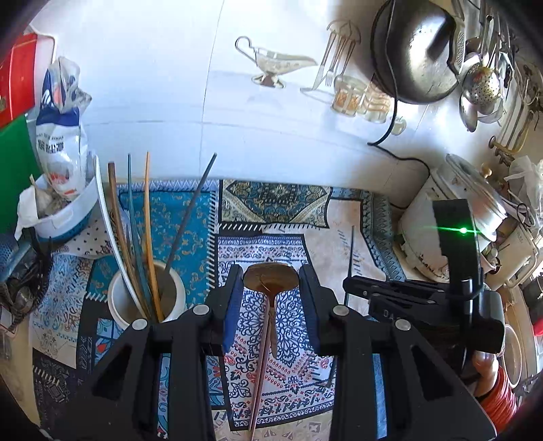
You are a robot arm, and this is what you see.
Question: What is the depth value of the spot at (289, 262)?
Answer: Around 37.4cm.

Question: Less than 15cm from the camera: is that where the spot at (357, 102) is? Yes or no?
Answer: No.

Question: Does the camera see the spot at (278, 216) at a greater distance than the spot at (128, 91)? Yes or no?
Answer: Yes.

